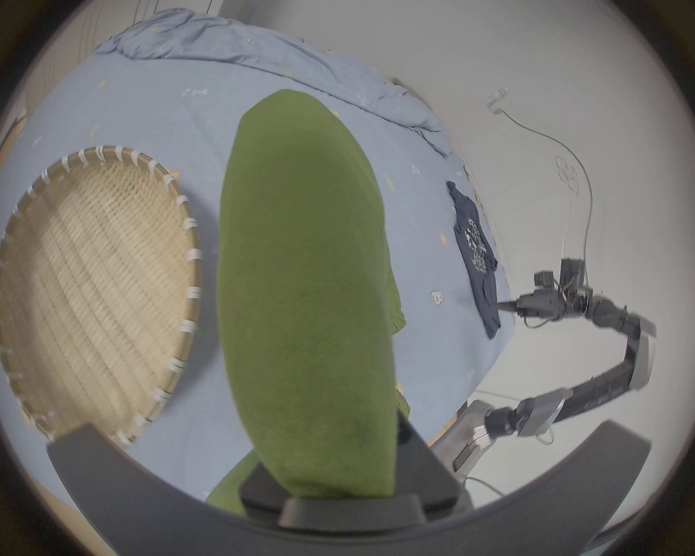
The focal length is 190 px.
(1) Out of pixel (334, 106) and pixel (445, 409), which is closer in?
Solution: pixel (445, 409)
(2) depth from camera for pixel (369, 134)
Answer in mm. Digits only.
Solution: 443
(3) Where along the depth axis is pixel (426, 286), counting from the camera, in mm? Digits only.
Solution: 396
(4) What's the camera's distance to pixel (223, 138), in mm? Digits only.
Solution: 217
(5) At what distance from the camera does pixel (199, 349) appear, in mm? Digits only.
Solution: 157
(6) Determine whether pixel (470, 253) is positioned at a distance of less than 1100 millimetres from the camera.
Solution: Yes.
